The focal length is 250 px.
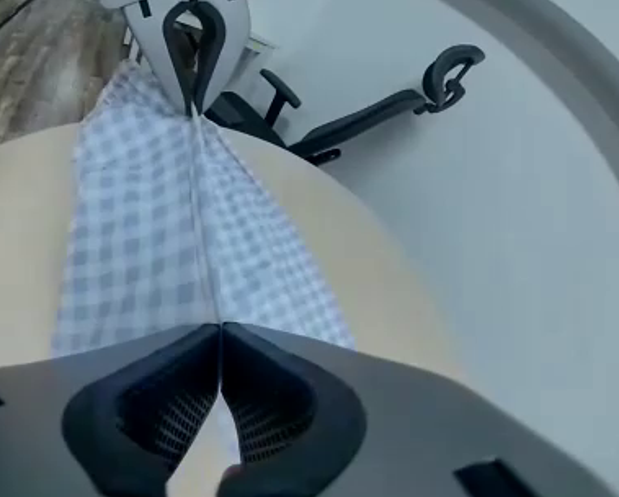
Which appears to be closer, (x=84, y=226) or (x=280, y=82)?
(x=84, y=226)

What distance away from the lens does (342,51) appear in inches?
37.23

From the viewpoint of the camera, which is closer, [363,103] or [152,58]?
[152,58]

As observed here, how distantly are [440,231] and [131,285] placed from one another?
908mm

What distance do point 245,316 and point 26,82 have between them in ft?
5.77

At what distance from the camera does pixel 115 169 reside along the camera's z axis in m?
0.18

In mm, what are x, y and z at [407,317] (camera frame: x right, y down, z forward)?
(188, 132, 492)

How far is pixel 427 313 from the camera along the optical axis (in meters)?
0.57

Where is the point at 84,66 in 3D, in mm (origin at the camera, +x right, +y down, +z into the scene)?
(-1411, -1196, 894)

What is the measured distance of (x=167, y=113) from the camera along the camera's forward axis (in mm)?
166

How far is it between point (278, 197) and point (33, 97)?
1.53 metres

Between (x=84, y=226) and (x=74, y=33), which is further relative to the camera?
(x=74, y=33)

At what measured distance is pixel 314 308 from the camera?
1.025 ft

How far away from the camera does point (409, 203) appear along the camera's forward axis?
0.91 metres

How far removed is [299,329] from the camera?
10.90 inches

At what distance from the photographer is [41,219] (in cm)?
13.3

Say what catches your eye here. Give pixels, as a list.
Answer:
- cloth (144, 228)

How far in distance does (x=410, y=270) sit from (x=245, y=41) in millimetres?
581
